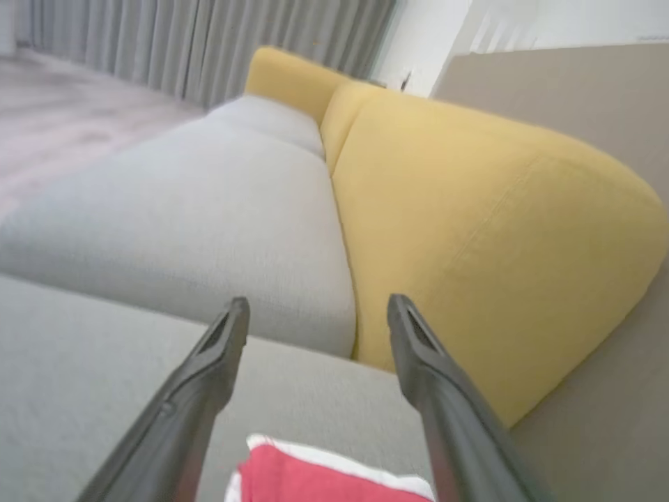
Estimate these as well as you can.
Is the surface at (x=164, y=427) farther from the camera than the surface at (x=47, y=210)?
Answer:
No
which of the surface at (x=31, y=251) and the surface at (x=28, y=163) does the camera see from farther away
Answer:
The surface at (x=28, y=163)
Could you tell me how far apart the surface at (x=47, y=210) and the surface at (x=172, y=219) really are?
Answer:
17.0 cm
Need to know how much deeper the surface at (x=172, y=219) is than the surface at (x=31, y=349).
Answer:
29.4 cm
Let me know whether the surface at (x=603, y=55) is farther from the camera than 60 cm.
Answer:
Yes
